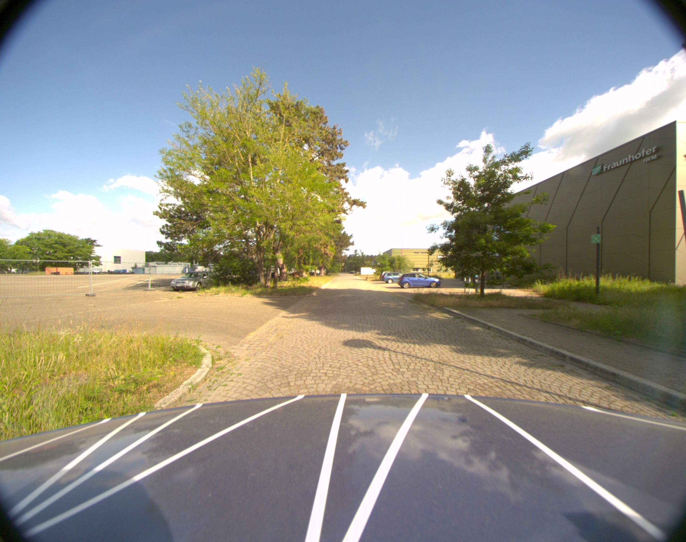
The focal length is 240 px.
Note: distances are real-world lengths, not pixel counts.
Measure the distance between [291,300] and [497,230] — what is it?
11.1m

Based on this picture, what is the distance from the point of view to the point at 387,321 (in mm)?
7798

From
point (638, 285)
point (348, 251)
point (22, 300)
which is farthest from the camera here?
point (348, 251)

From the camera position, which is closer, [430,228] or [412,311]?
[412,311]

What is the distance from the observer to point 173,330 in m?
6.76

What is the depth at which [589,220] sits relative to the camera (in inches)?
733

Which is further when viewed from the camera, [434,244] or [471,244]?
[434,244]

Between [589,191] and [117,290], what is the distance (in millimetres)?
36845

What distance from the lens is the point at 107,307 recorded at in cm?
1065

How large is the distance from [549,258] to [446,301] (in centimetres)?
1837

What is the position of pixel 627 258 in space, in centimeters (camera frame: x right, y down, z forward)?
(1900, -101, 1617)

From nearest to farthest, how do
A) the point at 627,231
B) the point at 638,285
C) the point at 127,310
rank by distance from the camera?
the point at 127,310 → the point at 638,285 → the point at 627,231

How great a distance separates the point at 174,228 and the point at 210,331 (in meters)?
18.1

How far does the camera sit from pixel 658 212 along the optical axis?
47.7 ft

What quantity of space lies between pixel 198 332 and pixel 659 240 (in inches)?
968

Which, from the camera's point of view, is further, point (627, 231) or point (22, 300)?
point (627, 231)

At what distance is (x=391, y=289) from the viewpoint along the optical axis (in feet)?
75.1

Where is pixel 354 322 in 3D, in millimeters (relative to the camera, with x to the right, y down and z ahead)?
(334, 1558, 7658)

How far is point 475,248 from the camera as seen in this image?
11.1m

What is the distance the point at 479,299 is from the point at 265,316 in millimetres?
9883

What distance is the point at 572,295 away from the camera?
12435mm

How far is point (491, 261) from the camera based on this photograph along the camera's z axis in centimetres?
1222

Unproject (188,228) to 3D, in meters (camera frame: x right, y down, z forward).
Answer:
(-12.94, -3.74, 20.02)
